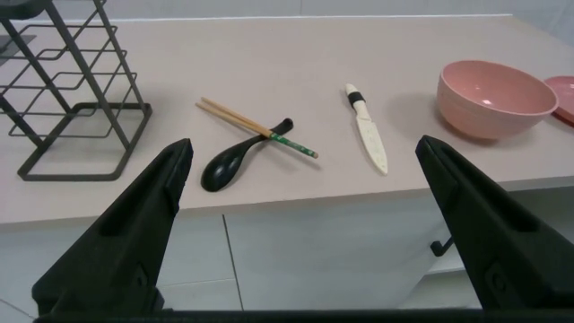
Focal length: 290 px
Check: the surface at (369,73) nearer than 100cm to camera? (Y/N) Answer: Y.
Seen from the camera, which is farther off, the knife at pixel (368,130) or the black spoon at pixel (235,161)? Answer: The knife.
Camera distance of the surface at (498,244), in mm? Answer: 77mm.
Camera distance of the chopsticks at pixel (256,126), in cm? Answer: 40cm.
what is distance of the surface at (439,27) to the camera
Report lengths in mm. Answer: 782mm.
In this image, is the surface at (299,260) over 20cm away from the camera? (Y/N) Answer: Y.
